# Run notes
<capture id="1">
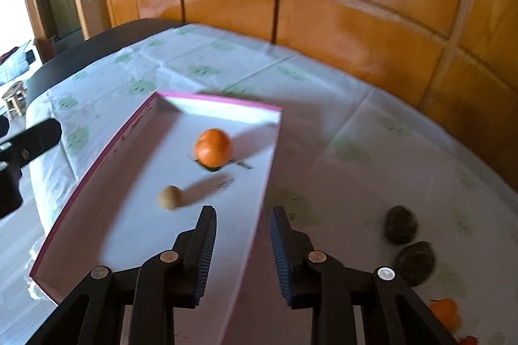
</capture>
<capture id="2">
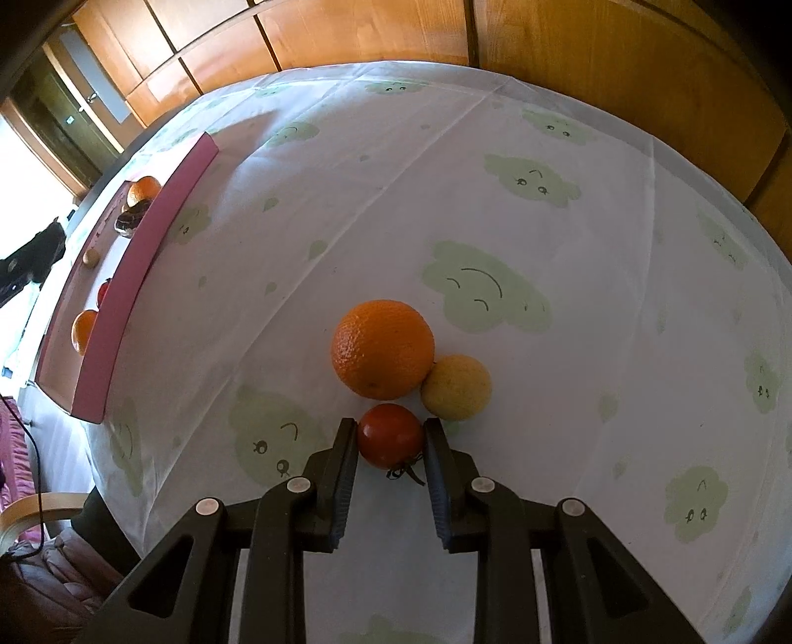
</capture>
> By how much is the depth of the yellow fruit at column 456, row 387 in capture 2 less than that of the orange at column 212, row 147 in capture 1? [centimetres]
12.9 cm
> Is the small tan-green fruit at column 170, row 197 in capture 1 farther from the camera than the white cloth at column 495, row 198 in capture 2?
yes
